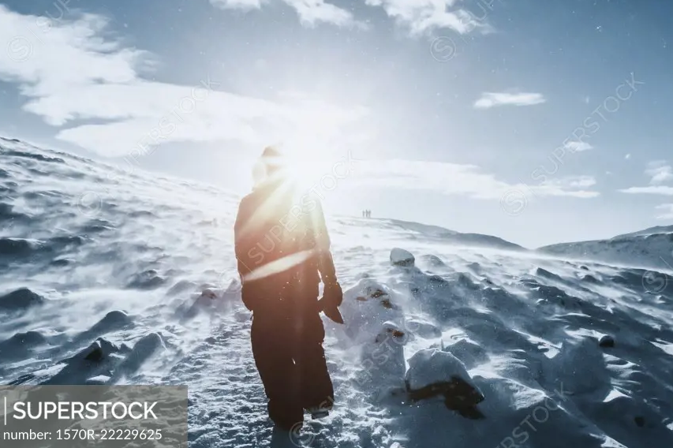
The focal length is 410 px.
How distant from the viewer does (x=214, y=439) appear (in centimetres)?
340

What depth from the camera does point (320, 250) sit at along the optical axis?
3918 mm

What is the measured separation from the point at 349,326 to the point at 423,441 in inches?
92.3

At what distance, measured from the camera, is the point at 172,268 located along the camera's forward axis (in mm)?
7937

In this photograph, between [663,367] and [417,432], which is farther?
[663,367]

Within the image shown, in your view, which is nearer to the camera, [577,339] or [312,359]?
[312,359]

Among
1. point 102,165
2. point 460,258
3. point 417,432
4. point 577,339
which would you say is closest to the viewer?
point 417,432

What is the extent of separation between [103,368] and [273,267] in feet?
7.94

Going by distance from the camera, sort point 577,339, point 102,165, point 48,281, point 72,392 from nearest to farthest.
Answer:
1. point 72,392
2. point 577,339
3. point 48,281
4. point 102,165

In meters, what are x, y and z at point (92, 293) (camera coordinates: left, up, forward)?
(3.88, -1.12, 6.76)

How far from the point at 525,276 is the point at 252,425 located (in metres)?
6.02

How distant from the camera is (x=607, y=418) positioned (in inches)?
148

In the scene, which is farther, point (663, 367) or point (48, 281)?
point (48, 281)

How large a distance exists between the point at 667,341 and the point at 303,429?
5.29 metres

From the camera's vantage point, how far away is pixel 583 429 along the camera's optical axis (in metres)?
3.51

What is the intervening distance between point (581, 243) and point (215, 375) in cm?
1977

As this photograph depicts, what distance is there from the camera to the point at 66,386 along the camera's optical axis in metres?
4.20

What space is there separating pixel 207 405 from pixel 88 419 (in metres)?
1.01

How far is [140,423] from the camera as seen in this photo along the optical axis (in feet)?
12.1

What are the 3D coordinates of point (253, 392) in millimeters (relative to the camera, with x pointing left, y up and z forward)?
(830, -1711, 4131)

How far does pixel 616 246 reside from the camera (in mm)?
18216

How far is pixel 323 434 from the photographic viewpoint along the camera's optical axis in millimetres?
3460

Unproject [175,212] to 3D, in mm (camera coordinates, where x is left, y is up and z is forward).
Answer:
(4846, 317, 12766)
